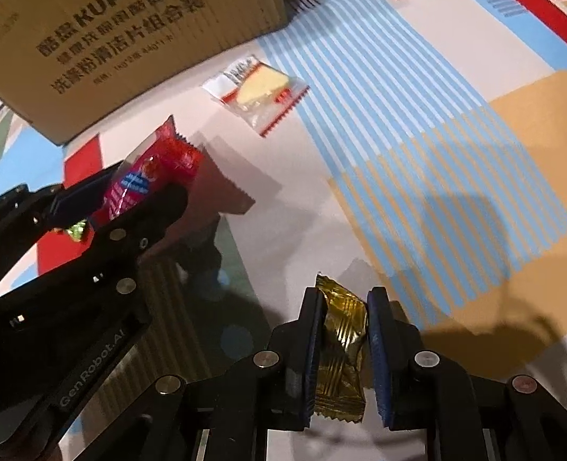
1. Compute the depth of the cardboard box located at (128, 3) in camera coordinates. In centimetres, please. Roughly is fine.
Its depth is about 15 centimetres.
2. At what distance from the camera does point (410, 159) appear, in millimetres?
I'd say 150 millimetres.
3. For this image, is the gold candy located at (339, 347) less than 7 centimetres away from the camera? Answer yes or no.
no
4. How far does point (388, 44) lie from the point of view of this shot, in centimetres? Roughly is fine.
I'd say 18 centimetres.
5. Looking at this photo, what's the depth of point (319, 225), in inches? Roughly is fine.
Roughly 6 inches.
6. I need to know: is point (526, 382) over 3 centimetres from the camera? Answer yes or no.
yes
